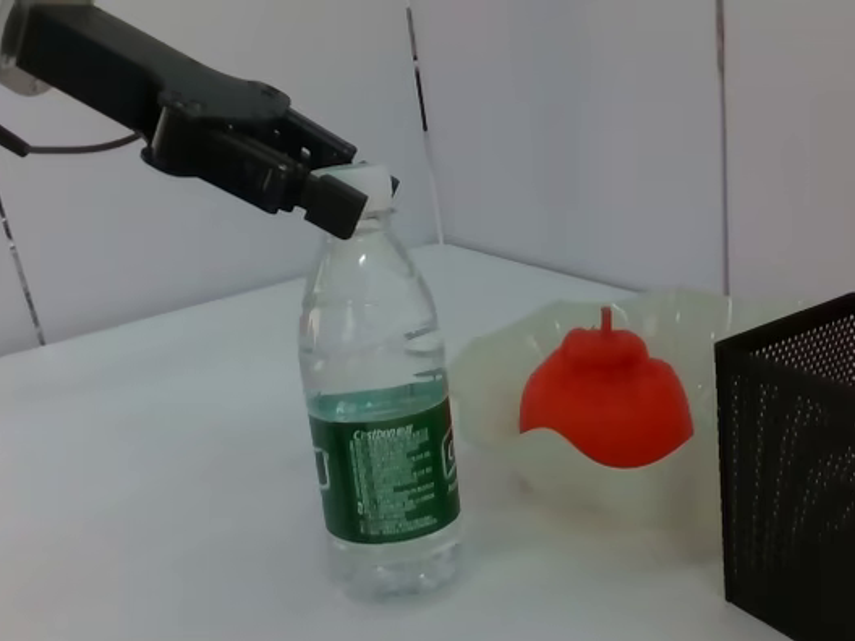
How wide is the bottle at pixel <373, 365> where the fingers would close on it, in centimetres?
Probably around 5.7 cm.
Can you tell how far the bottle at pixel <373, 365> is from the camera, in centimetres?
It's roughly 38.4 cm from the lens.
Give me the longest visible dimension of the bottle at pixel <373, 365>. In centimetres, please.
Looks like 18.2 cm.
